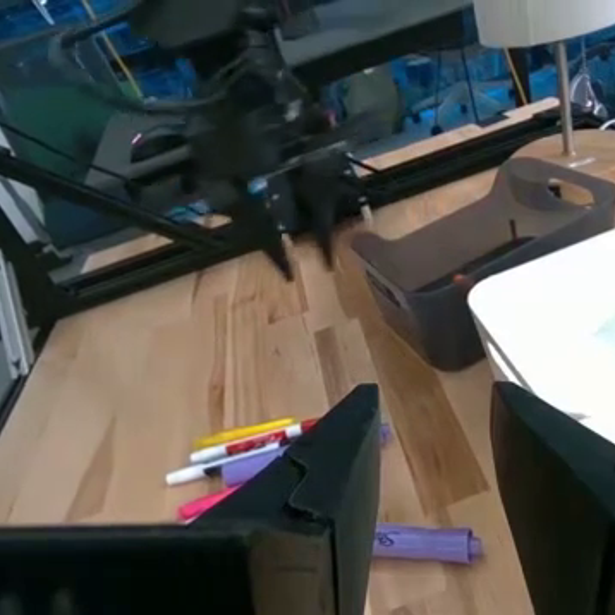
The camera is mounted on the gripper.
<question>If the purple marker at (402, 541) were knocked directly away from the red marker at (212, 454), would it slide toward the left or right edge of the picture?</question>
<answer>right</answer>
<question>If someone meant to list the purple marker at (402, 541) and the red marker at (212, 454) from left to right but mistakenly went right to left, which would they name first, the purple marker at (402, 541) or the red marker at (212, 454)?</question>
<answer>the purple marker</answer>
